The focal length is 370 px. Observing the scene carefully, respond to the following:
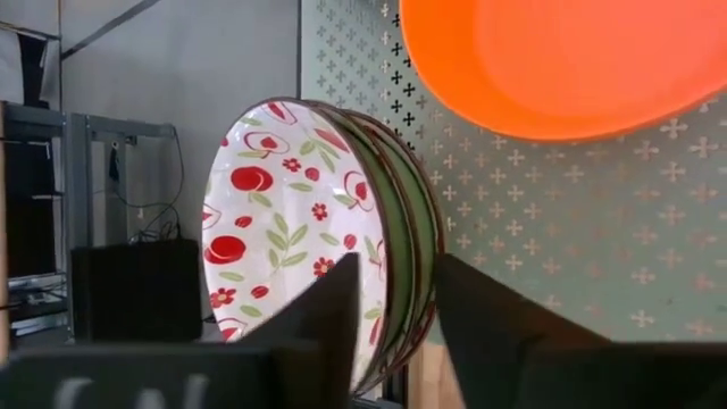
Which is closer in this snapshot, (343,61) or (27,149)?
(343,61)

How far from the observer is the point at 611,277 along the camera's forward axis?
0.867 ft

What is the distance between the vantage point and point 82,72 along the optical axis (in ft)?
8.57

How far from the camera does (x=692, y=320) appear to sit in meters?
0.24

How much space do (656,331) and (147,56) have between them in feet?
8.18

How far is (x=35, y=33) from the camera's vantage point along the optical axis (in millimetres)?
2542

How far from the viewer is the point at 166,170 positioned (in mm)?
1885

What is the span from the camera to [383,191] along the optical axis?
12.1 cm

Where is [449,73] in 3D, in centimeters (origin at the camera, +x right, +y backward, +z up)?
(3.3, -14.5, 5.3)

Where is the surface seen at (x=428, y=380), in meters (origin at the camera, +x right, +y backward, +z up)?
(0.060, -0.354, -0.166)

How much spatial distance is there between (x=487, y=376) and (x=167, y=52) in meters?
2.31

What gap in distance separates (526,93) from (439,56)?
4.1 centimetres

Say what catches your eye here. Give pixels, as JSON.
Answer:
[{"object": "red-patterned white bowls", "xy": [289, 227]}]

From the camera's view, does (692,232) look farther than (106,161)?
No

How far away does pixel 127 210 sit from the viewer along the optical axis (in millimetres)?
2137

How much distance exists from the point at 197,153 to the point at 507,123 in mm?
1854

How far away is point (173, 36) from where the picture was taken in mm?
1891
